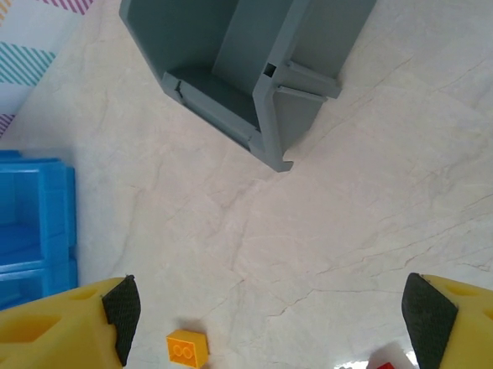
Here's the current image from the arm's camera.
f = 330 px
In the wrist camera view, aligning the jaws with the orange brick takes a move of 0.094 m left and 0.289 m down.
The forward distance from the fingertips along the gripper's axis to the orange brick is 0.185 m.
